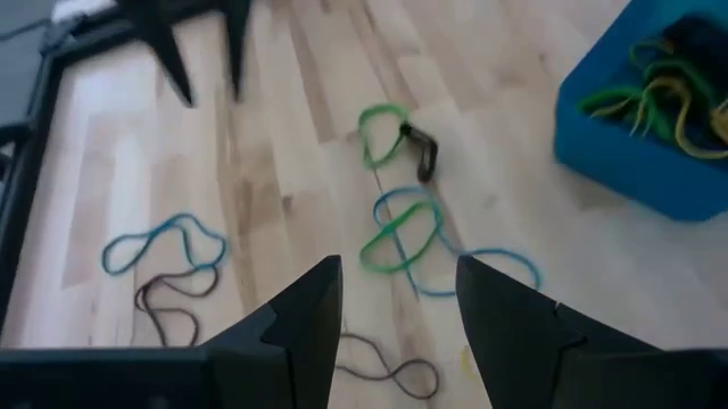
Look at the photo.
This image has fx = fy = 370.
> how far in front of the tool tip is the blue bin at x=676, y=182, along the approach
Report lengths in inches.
That'd be 4.5 inches.
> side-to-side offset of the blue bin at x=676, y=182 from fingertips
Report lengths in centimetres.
Maybe 17.5 centimetres right.
